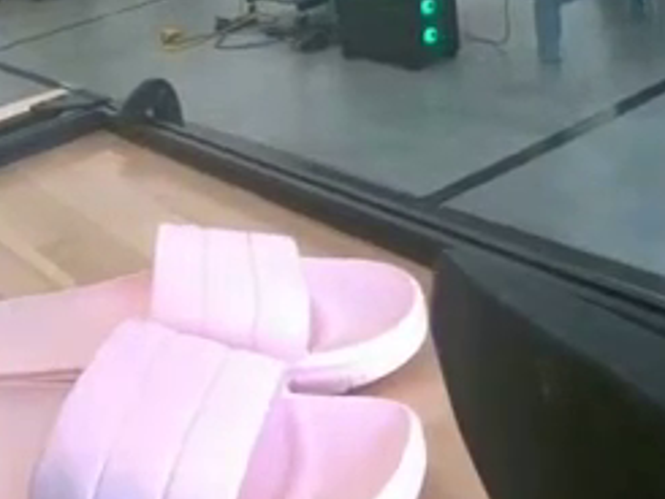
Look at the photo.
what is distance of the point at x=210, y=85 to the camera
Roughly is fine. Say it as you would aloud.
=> Three hundred ninety-eight centimetres.
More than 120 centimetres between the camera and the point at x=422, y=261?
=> No.
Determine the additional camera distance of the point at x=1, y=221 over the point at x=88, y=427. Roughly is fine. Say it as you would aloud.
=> Thirty-three centimetres.
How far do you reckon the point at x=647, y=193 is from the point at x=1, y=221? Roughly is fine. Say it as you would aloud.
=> Two hundred twenty centimetres.
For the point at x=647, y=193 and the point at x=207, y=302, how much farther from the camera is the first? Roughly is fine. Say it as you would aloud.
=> Two hundred seventeen centimetres.
